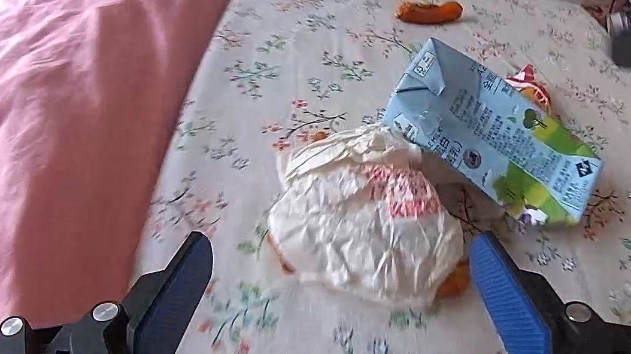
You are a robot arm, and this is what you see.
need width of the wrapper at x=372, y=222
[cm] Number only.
8.4
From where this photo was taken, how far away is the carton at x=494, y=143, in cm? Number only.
18.1
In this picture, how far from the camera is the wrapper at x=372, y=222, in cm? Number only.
15.6
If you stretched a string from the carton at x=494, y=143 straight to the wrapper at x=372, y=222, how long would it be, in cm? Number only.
7.9
